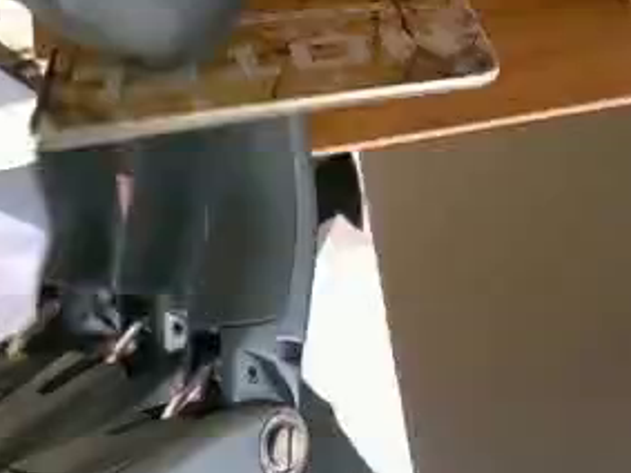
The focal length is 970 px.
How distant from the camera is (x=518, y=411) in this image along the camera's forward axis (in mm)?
267

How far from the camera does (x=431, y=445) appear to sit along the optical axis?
26.6 cm

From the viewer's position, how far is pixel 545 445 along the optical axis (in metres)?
0.261

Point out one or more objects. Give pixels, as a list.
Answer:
- patterned card [328, 43]

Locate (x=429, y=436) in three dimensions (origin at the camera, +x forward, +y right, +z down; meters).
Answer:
(0.267, 0.030, 0.054)

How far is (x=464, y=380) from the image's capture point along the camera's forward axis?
27.3 centimetres

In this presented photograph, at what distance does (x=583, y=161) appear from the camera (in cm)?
29.9

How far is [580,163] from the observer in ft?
0.979

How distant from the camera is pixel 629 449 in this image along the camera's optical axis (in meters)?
0.257

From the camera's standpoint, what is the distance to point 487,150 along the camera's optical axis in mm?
306
